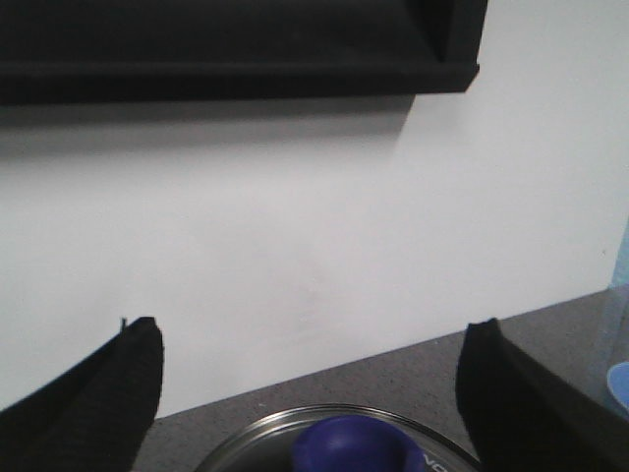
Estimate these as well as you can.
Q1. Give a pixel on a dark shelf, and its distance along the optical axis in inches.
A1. <237, 50>, 12.3 inches

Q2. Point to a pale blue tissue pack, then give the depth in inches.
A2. Not in this picture.

